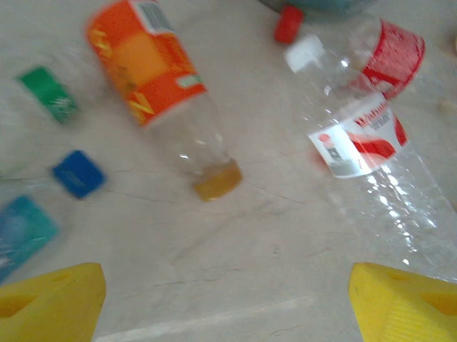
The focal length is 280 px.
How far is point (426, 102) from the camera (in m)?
0.318
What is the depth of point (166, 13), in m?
0.250
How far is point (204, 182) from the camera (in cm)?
21.1
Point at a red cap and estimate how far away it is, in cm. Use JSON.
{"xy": [293, 16], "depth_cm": 25.1}
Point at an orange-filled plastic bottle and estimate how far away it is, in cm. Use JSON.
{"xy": [136, 43], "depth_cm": 18.0}
